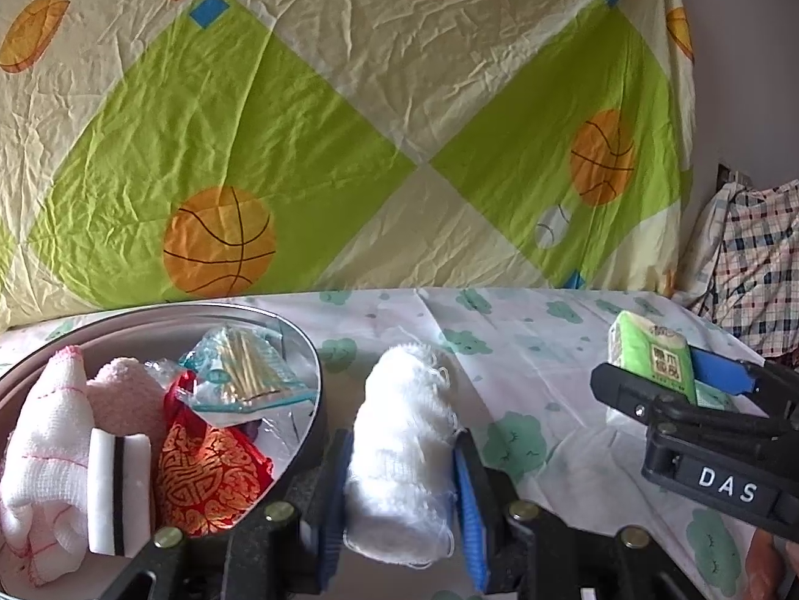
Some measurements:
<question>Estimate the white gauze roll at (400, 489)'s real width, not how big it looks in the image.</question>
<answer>About 2.8 cm</answer>
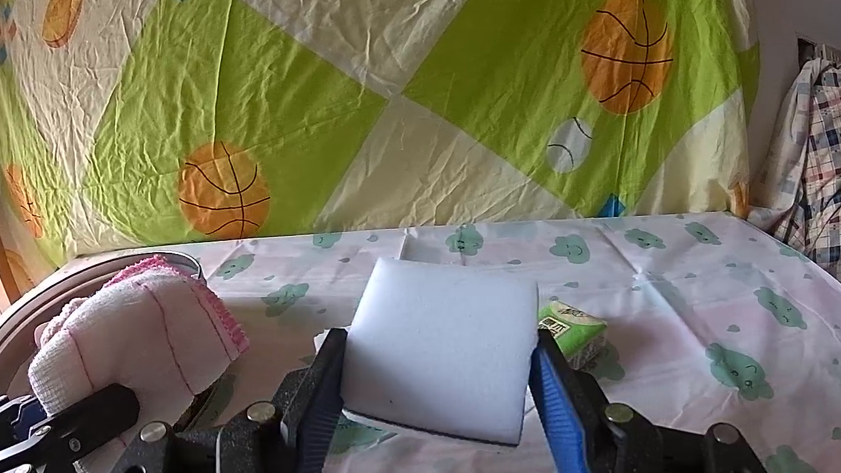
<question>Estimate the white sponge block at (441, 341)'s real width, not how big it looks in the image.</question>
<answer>About 5.4 cm</answer>
